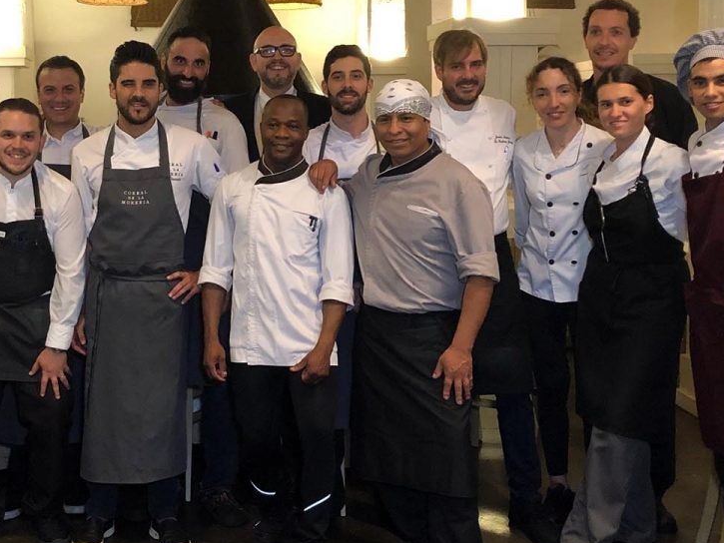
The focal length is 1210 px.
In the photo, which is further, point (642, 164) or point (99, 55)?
point (99, 55)

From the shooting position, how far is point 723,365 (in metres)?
3.27

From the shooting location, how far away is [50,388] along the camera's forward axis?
3.57 meters

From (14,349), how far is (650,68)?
4.73 metres

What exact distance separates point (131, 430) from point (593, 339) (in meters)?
1.38

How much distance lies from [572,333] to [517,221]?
0.49 metres

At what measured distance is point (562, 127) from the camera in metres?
3.80

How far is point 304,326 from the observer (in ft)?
11.2

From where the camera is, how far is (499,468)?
191 inches

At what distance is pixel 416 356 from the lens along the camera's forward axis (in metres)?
3.31

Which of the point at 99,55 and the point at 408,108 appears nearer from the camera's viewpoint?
the point at 408,108

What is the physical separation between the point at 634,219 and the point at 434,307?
622mm

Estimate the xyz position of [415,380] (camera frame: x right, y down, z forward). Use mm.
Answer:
(144, 298, 3325)

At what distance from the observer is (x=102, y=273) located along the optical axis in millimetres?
3617

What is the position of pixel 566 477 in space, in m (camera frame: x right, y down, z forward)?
(0.73, 0.74, 4.45)

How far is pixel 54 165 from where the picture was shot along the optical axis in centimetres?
399

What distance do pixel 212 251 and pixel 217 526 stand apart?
1015 millimetres

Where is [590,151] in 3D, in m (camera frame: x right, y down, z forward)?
(0.69, -0.36, 3.78)

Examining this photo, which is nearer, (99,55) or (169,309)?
(169,309)

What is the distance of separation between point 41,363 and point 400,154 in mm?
1240

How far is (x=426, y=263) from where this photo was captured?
3301 millimetres
